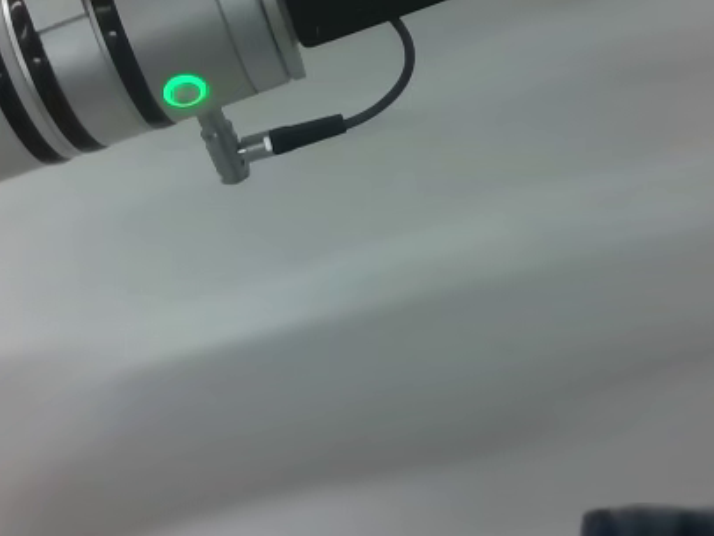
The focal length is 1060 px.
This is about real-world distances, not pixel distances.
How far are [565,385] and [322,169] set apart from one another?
0.135 metres

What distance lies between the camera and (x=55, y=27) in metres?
0.273

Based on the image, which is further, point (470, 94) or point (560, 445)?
point (470, 94)

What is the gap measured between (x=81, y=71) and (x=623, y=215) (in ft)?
0.658

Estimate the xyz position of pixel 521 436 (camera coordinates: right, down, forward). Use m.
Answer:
(0.052, 0.054, 0.344)

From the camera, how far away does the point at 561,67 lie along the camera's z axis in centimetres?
42.9

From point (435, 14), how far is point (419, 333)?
16.0 cm

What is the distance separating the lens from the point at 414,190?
16.10 inches

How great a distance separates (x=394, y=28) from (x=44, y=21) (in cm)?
21.6

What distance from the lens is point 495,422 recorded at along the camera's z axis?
0.349 m

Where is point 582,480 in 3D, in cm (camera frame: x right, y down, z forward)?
(6.9, 6.5, 33.2)

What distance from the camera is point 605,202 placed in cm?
38.7

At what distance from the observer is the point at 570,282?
0.371 meters

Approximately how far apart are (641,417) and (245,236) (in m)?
0.163

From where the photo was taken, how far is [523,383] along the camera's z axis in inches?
13.94

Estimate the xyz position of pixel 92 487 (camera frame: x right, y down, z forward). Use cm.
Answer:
(-9.0, 7.5, 36.7)

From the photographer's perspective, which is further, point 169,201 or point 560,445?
point 169,201

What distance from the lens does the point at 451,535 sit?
331 millimetres

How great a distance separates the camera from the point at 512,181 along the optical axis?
1.317ft

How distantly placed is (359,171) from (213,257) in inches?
2.63
